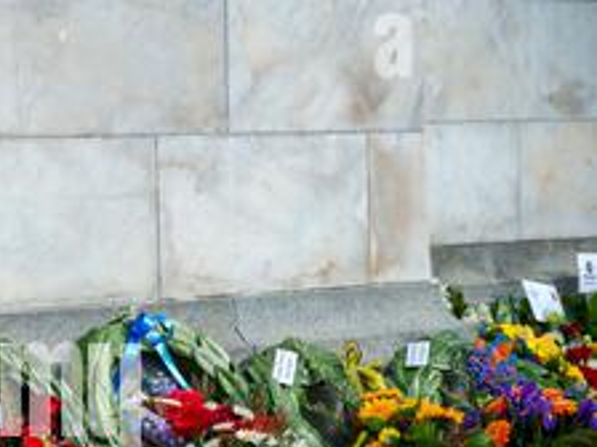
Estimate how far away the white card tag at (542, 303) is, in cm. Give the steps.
Edge pixels: (530, 279), (545, 322)
Real size ~ 19.1 cm
Apparent size = sqrt((545 - 530)**2 + (322 - 279)**2) = 46 px
Focal length ~ 2410 px
Distance from the camera = focal length * real size / apparent size = 2410 * 19.1 / 46 = 1000.7 cm
